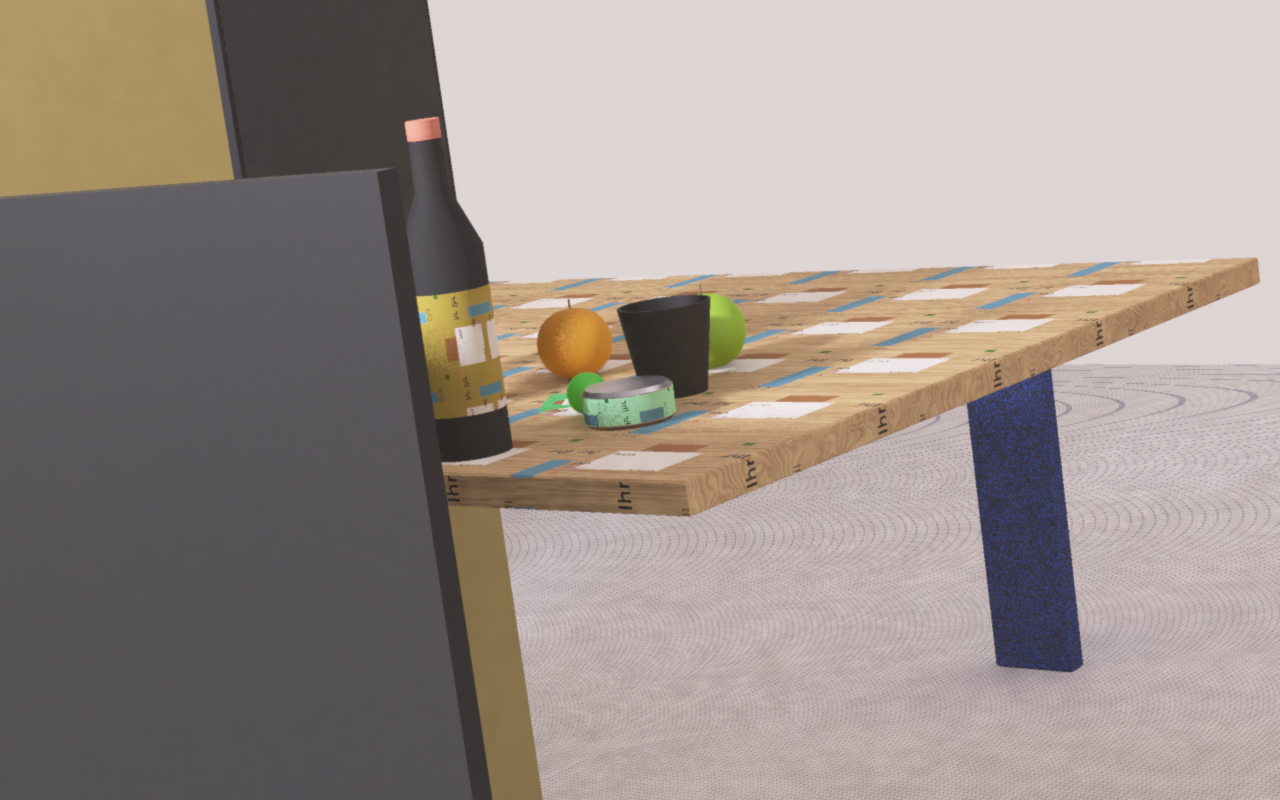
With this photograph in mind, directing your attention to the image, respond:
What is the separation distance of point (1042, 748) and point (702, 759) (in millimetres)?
564

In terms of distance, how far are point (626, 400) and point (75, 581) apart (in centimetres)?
51.7

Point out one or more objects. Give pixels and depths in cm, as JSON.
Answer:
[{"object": "bottle", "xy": [454, 309], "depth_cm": 222.9}]

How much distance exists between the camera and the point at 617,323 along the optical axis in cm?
297.6

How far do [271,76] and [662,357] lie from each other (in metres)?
0.452

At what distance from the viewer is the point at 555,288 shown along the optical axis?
11.087 ft

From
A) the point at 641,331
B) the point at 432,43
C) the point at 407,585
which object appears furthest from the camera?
the point at 432,43

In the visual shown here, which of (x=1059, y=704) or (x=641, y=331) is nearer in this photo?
(x=641, y=331)

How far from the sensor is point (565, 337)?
258.2 centimetres

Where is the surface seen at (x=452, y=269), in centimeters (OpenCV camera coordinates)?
(-16.4, -11.4, 222.3)

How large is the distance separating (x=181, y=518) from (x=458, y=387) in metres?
0.343

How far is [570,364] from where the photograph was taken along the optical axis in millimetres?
2588

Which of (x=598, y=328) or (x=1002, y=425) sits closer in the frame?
(x=598, y=328)

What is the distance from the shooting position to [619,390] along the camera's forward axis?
2.300 m

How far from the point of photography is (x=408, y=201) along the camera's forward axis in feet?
8.869

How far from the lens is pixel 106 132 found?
3.111 metres

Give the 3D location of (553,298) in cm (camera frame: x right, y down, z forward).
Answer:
(-11.2, -13.1, 328.0)

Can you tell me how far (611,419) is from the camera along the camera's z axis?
2.294 m
